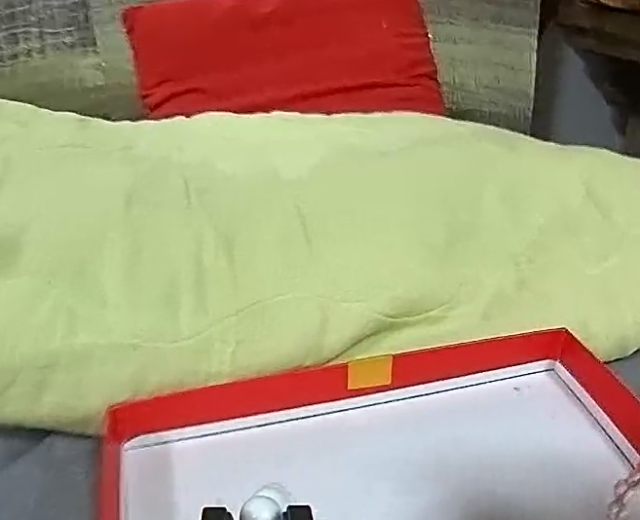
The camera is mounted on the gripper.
From the camera, pixel <468, 149> is more distant than pixel <159, 182> by 7.3 centimetres.
From the lens, pixel <205, 273> is about 31.0 centimetres away.
The depth at pixel <231, 89> is 75.5 centimetres.
